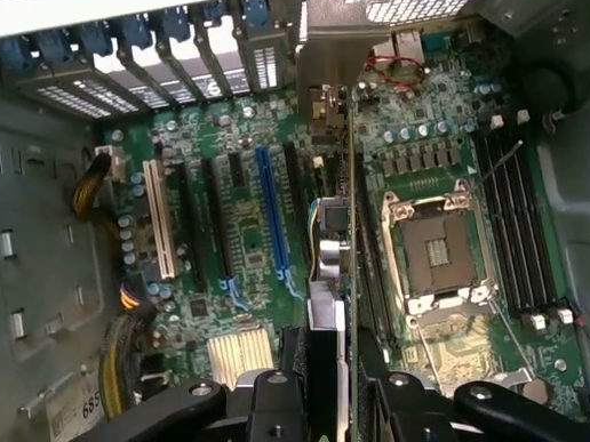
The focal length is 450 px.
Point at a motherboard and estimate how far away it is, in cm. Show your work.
Location: (456, 236)
Edge pixels: (126, 308), (550, 222)
Span in pixels = √((550 - 126)² + (308 - 222)²) = 433 px
Actual span ≈ 31.3 cm
Depth = focal length · actual span / span in pixels = 450 · 31.3 / 433 = 32.5 cm
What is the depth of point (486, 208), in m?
0.34
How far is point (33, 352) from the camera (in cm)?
21.8
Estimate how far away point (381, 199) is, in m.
0.34
